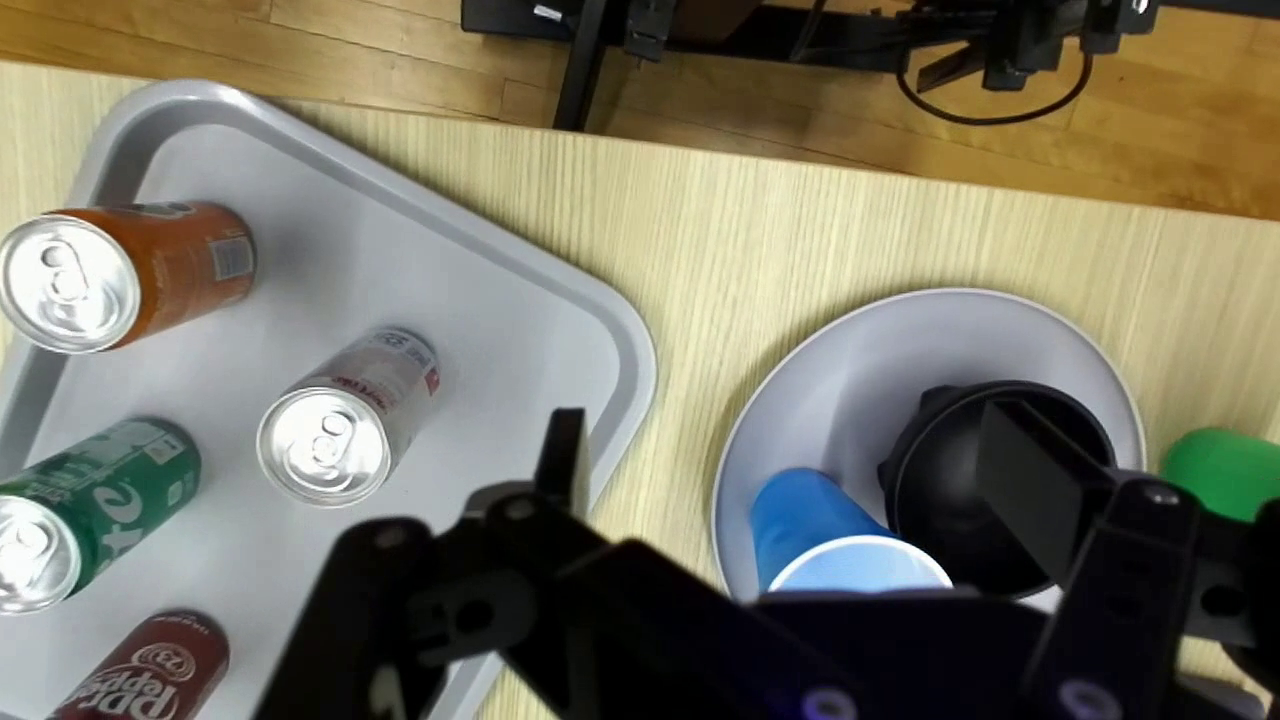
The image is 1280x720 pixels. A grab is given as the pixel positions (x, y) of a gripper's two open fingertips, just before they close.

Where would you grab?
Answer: [[282, 364], [415, 477]]

